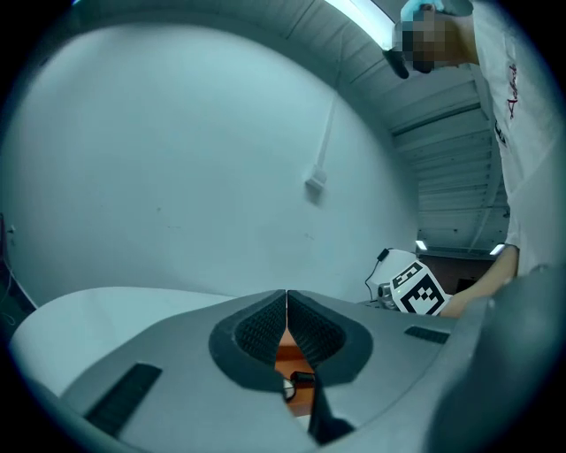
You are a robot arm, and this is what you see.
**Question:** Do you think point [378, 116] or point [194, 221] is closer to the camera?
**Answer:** Point [194, 221] is closer.

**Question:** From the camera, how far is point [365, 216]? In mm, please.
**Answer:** I'd say 798 millimeters.

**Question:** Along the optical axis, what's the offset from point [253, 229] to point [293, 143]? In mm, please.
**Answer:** 74 millimeters more distance.

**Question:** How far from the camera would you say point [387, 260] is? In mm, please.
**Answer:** 489 millimeters.

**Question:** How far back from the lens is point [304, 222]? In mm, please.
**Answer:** I'd say 582 millimeters.

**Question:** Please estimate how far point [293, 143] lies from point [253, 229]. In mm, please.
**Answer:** approx 424 millimeters

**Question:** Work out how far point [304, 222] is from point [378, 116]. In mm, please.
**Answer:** Around 1595 millimeters, point to point.

